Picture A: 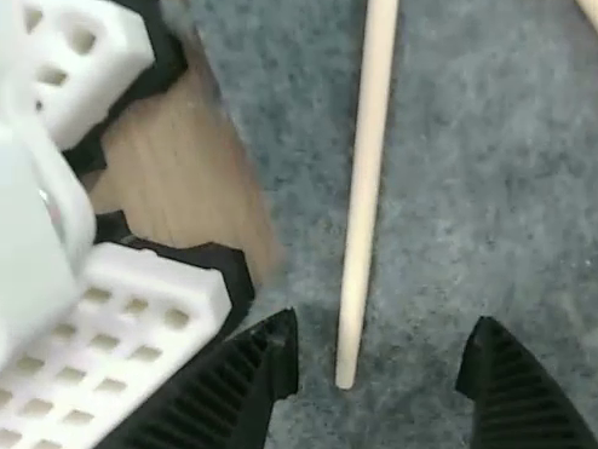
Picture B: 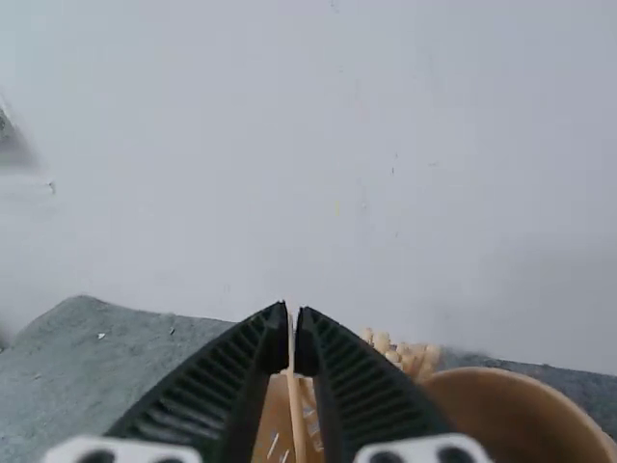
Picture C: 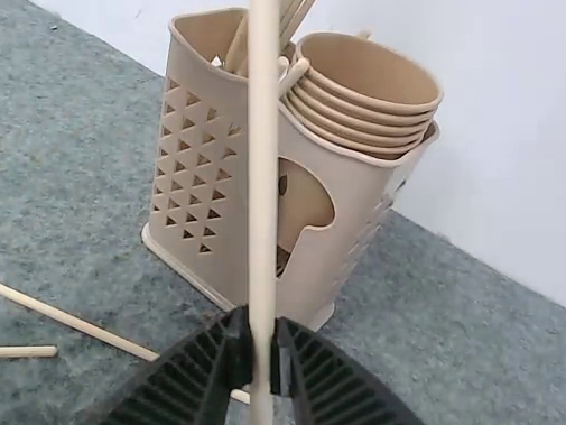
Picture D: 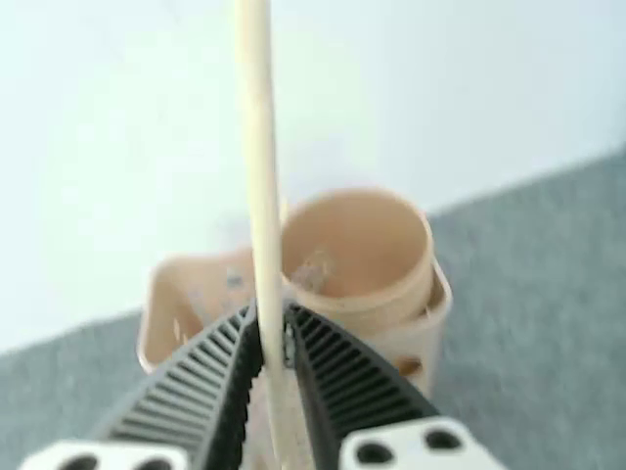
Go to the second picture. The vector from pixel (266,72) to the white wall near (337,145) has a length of 7 centimetres.
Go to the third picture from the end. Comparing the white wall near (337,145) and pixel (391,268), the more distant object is pixel (391,268).
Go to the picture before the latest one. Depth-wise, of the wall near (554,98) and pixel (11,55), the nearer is the wall near (554,98).
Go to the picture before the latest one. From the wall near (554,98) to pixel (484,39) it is 7 centimetres.
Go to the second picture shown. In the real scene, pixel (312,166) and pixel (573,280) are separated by 20 centimetres, point to point.
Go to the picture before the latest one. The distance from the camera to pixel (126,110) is 49 centimetres.
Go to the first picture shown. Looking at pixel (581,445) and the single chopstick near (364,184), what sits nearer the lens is pixel (581,445).
